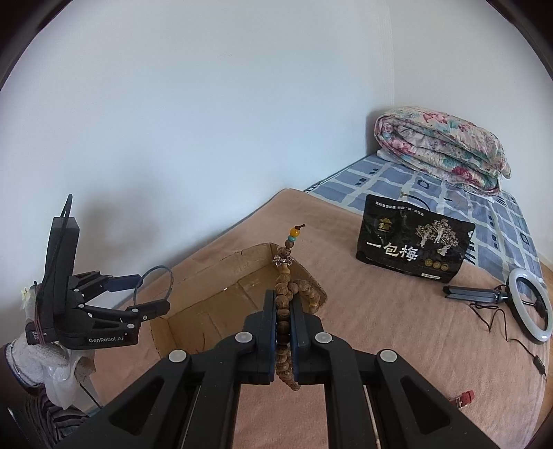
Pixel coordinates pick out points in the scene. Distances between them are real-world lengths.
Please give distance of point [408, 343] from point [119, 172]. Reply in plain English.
Estimated: 23.4 inches.
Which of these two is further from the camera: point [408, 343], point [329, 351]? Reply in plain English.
Looks like point [408, 343].
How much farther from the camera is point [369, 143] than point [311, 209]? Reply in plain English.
16.2 inches, approximately.
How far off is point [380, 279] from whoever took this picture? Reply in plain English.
Point [380, 279] sits about 15.3 inches away.
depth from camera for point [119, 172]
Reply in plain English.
Maybe 11.8 inches.
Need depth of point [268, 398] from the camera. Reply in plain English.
Close to 9.5 inches.
